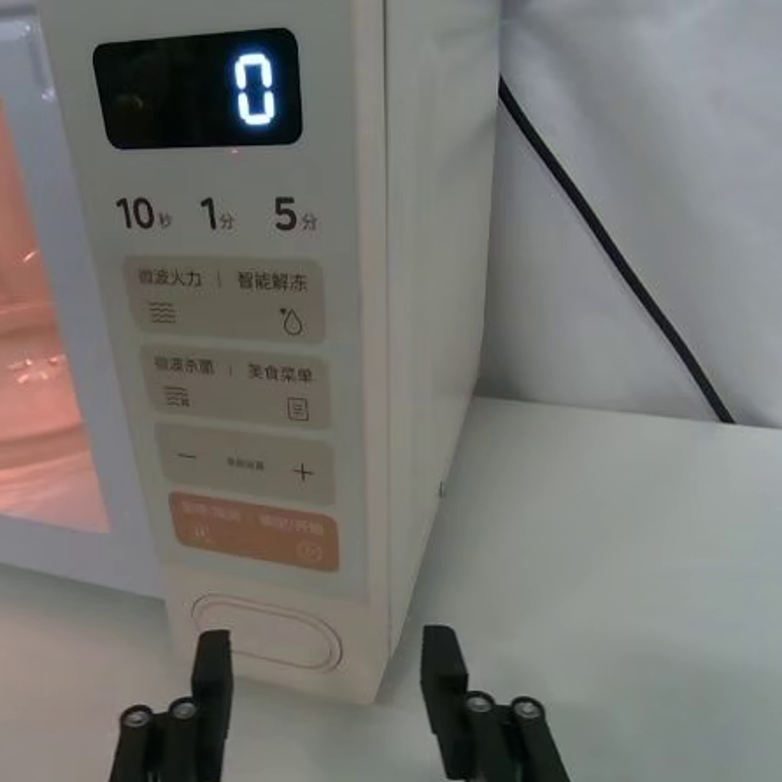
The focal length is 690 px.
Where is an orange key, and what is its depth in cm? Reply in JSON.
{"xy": [255, 532], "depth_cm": 22.6}
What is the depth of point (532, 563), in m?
0.34
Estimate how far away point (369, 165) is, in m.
0.16
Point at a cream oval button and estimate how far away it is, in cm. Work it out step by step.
Location: (263, 633)
Opposite edges: (193, 616), (340, 648)
Apparent size = √((340 − 193)² + (648 − 616)²) = 150 px
Physical size ≈ 5.7 cm
Distance = focal length × physical size ÷ apparent size = 690 × 5.7 ÷ 150 = 26.2 cm
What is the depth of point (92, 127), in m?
0.18
